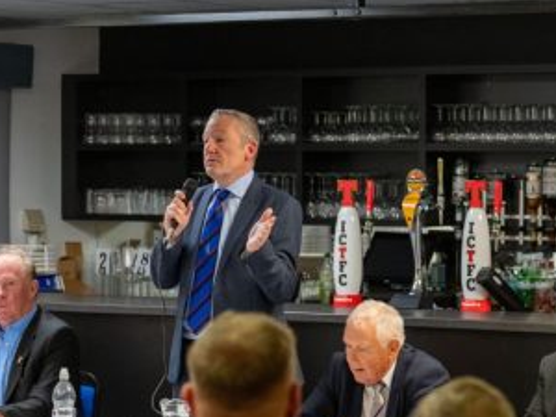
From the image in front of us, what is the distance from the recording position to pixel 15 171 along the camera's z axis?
1255cm

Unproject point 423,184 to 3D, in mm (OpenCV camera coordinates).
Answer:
(654, -108, 8908)

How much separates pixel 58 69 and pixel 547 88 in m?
3.24

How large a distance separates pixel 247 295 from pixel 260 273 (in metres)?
0.12

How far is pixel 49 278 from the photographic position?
9758 millimetres

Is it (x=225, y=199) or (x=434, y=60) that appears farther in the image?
(x=434, y=60)

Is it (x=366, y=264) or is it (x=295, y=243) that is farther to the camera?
(x=366, y=264)

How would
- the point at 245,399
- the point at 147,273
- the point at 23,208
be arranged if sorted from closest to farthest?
the point at 245,399 < the point at 147,273 < the point at 23,208

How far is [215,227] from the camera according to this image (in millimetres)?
6890

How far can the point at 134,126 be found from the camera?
476 inches

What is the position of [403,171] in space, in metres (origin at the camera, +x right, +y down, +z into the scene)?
(0.73, -0.22, 11.51)

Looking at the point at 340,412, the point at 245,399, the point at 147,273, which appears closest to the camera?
the point at 245,399

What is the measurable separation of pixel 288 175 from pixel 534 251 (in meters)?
1.55

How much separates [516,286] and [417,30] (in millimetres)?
3317

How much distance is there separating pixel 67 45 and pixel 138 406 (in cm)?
470

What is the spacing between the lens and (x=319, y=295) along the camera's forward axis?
32.1ft

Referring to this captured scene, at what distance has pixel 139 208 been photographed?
39.3 feet

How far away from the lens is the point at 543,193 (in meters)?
10.9

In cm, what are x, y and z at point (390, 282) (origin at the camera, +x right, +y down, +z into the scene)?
(61, 41, 1085)

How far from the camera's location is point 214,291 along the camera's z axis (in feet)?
22.4

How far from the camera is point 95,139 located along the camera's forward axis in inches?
482

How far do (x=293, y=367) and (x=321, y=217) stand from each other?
7.63 metres

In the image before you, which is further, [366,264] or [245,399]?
[366,264]
